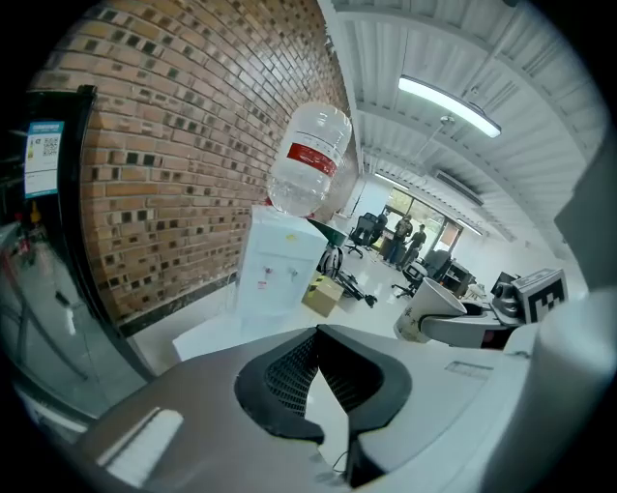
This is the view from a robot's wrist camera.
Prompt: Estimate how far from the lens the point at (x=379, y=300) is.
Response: 1.96 m.

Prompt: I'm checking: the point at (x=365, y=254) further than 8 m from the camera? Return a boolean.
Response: False

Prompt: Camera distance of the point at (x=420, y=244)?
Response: 4.00 m.

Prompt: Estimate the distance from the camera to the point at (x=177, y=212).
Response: 0.58 m.

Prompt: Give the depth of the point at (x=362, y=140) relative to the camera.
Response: 3.05 m.

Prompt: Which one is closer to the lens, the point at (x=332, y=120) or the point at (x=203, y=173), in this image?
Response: The point at (x=332, y=120).

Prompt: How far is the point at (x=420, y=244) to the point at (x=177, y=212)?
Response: 5.44 m.

